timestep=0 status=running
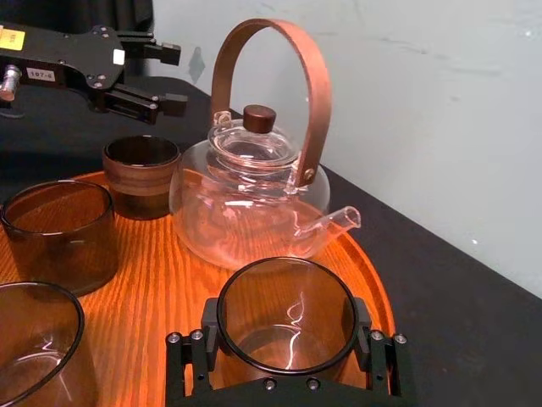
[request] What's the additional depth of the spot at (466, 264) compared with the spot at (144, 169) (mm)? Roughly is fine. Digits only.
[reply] 61
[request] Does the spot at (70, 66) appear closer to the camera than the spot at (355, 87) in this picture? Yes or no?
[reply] yes
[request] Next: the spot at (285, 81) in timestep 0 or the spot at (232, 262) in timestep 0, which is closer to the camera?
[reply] spot at (232, 262) in timestep 0
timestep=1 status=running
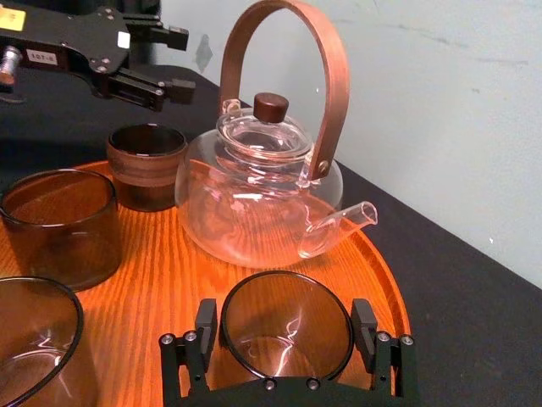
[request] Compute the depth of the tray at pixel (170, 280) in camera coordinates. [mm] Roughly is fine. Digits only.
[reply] 249
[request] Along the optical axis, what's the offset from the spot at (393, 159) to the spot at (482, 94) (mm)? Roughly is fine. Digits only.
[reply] -95
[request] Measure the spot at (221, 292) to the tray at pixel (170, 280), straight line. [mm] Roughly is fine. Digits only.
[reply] 39
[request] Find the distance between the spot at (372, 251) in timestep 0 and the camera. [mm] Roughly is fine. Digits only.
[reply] 345
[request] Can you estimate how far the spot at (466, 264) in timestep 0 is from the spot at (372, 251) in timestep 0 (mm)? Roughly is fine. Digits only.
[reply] 102
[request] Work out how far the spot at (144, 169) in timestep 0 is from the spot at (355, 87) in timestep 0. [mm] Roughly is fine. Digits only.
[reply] 297
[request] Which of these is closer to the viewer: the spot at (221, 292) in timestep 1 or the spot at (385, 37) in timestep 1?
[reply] spot at (221, 292) in timestep 1
